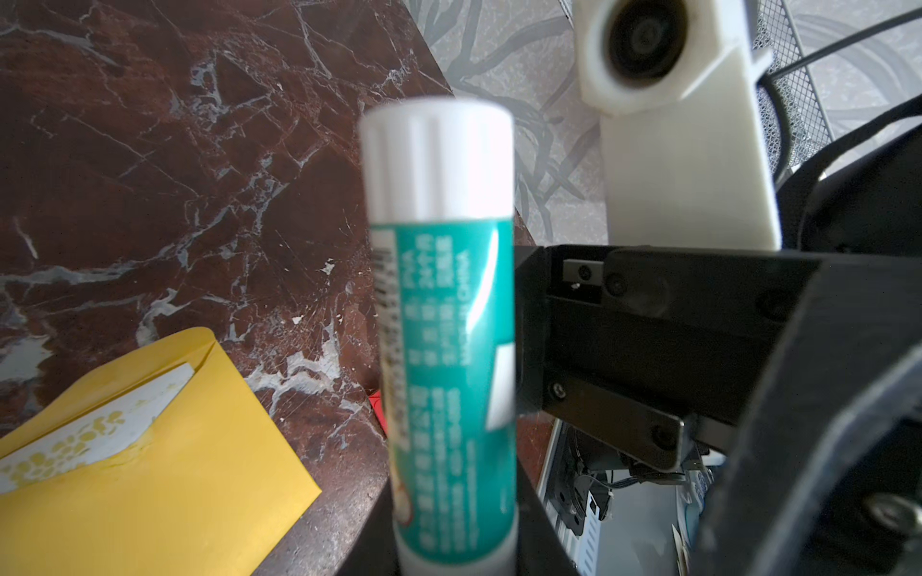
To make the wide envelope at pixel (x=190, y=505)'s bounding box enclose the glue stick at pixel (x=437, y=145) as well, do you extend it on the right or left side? Right
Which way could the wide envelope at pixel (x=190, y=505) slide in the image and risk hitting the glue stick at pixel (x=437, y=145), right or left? Right
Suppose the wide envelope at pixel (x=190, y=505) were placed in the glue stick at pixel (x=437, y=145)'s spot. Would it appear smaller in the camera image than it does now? No
